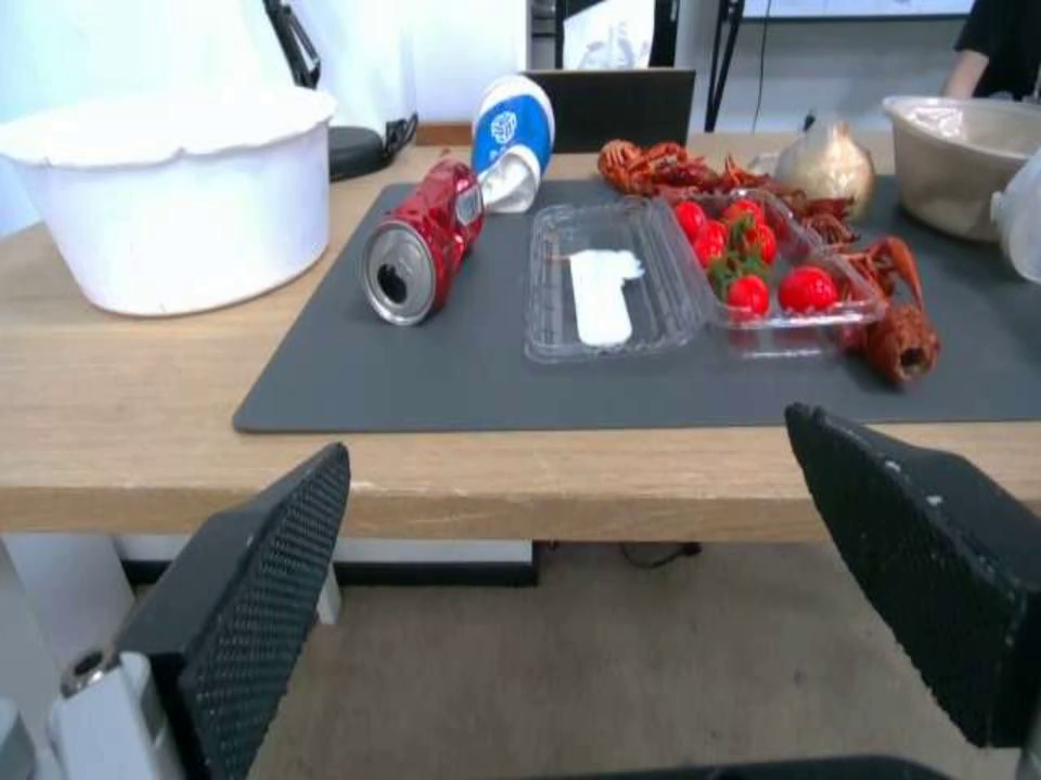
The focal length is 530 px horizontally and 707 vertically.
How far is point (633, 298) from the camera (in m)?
0.367
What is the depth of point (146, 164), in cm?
32.2
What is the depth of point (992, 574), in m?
0.068
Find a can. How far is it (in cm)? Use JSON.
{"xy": [413, 252], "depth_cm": 34.5}
